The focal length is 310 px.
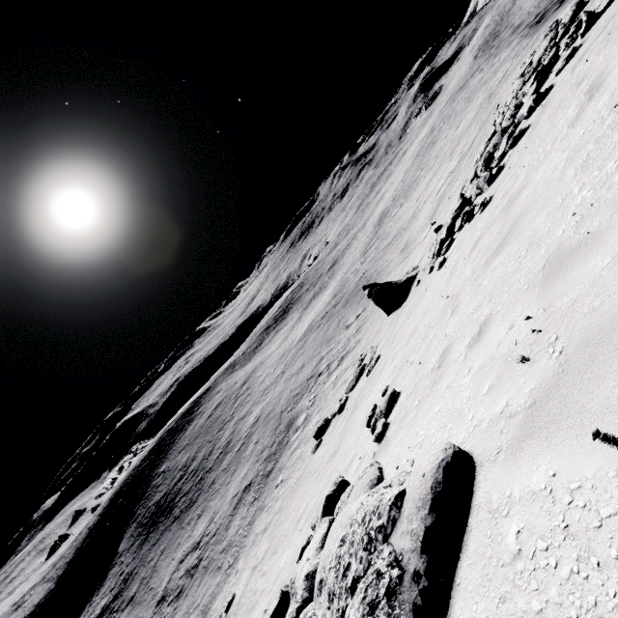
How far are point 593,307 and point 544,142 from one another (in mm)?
6528

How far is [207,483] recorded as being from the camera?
30547mm

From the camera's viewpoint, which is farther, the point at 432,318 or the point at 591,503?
the point at 432,318

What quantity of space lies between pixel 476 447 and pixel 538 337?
1160mm

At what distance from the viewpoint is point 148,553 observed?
3186cm

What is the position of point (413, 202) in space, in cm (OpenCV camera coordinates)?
(1188, -1210, 3503)

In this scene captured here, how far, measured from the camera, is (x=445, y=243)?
37.7 ft

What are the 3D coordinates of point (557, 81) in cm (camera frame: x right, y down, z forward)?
(751, -687, 934)

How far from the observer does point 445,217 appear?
19.0 metres

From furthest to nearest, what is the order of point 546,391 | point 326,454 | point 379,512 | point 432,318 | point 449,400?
point 326,454 > point 432,318 > point 449,400 > point 379,512 > point 546,391

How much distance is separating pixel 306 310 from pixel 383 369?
138ft

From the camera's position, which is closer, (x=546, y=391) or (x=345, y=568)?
(x=546, y=391)

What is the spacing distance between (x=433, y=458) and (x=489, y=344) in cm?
162

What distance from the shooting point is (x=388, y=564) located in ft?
8.41

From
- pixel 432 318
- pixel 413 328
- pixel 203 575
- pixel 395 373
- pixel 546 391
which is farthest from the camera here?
pixel 203 575

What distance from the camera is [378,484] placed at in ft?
15.5

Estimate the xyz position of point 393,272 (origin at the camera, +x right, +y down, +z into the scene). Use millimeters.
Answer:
(6725, -2882, 24594)

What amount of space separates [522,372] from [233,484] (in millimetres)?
27517

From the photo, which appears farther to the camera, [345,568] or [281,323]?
[281,323]

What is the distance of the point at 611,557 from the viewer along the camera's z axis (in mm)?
1363

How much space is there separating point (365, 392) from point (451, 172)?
2458 centimetres

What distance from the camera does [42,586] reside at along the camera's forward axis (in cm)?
4891

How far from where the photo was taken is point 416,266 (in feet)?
60.4
